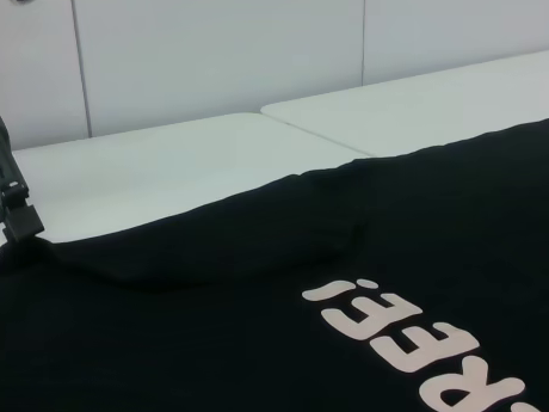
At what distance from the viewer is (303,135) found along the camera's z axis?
0.807 meters

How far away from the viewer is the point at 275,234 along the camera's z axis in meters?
0.532

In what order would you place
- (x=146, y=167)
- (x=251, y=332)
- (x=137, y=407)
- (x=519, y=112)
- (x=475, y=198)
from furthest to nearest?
(x=519, y=112)
(x=146, y=167)
(x=475, y=198)
(x=251, y=332)
(x=137, y=407)

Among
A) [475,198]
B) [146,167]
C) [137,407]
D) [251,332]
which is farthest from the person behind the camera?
[146,167]

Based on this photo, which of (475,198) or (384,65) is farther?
(384,65)

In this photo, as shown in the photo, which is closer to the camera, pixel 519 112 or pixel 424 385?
pixel 424 385

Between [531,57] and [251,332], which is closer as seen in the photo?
[251,332]

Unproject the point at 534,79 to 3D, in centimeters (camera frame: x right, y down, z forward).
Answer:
(35.6, -17.5, 101.7)

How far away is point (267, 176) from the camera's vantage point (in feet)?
2.245

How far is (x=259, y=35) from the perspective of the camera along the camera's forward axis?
90.8cm

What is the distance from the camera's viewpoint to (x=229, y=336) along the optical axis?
0.414 m

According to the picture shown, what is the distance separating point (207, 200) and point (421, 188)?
0.186 metres

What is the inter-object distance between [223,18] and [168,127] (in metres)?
0.150

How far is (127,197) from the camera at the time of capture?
2.095 feet

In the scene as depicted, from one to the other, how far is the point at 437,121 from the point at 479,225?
30.3cm

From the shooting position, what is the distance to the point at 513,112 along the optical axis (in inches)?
33.76

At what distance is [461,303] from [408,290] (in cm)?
3.3

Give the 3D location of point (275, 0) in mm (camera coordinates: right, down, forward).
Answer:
(1, -257, 902)

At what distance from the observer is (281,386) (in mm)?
369

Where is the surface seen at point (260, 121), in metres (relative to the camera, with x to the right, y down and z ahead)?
(-0.016, -0.102, 0.865)

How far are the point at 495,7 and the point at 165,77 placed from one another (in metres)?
0.541

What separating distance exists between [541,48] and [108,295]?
95.4cm

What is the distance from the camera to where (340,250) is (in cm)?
51.3
